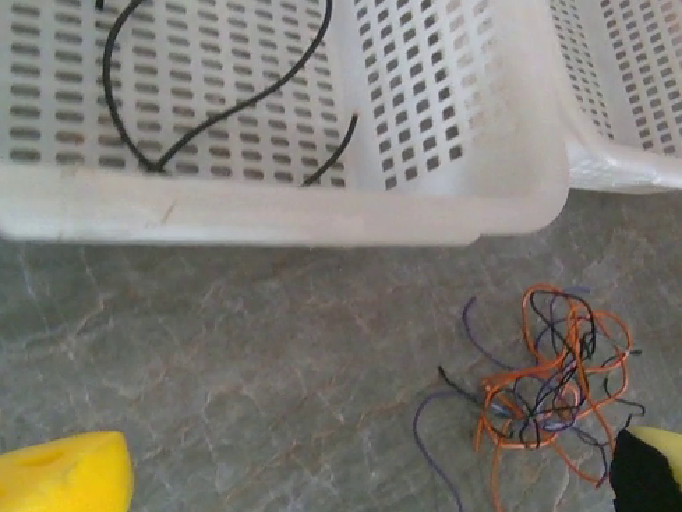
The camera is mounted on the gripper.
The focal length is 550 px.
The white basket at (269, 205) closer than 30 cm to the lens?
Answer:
Yes
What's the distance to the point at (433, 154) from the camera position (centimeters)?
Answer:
26.8
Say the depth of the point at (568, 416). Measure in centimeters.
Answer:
33.3
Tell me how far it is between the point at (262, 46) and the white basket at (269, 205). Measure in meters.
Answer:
0.171
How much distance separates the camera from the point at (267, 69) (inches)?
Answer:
11.3
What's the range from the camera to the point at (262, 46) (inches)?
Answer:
11.4
